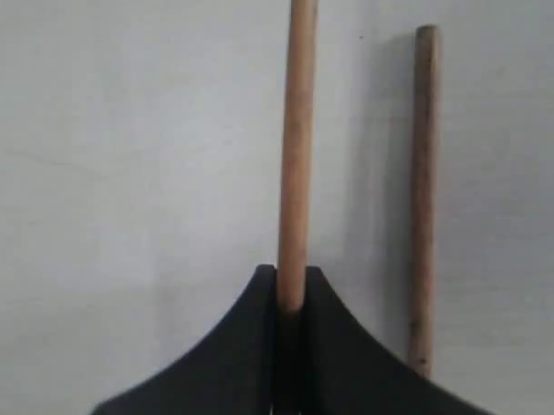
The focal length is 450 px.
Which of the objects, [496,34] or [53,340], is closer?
[496,34]

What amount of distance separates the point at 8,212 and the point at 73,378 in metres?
0.059

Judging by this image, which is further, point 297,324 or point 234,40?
point 234,40

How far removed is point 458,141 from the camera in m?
0.125

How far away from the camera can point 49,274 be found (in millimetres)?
150

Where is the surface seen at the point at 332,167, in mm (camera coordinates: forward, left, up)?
(132, -16, 12)

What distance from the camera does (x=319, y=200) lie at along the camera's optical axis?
13.3 cm

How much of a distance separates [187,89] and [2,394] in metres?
0.122

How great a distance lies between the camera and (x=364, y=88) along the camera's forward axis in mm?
128

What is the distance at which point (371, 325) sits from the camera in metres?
0.135

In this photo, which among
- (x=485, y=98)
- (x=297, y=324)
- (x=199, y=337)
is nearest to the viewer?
(x=297, y=324)

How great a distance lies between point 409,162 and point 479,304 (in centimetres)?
4.4

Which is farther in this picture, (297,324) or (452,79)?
(452,79)

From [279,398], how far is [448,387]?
0.196 feet

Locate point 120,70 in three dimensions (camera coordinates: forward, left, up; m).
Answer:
(0.139, 0.048, 0.043)

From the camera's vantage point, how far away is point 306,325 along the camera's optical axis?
0.302 ft

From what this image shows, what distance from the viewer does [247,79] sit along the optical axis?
13.3 cm

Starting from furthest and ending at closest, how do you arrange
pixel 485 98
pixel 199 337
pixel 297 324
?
pixel 199 337 → pixel 485 98 → pixel 297 324

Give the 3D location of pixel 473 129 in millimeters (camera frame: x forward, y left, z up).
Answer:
(124, -54, 21)

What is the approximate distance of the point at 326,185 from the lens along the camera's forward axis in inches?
5.21

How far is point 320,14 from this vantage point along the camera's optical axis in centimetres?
12.7

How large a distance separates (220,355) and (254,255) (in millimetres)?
65

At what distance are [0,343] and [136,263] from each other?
5.8 centimetres
